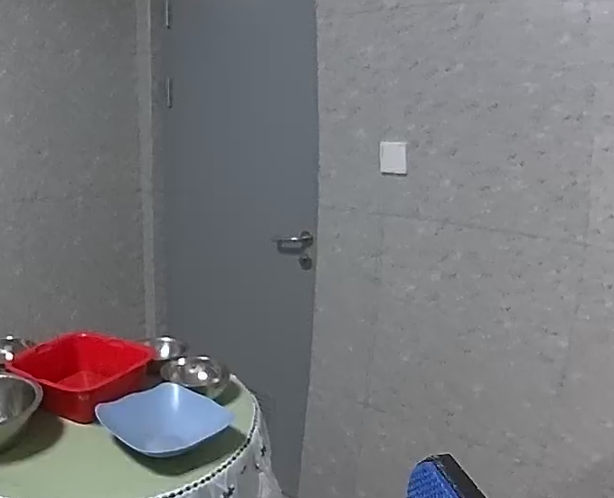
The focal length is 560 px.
the pale blue square bowl depth estimate	0.92 m
the round table located at (32, 470) distance from viewpoint	0.78 m
red square basin pixel	(78, 370)
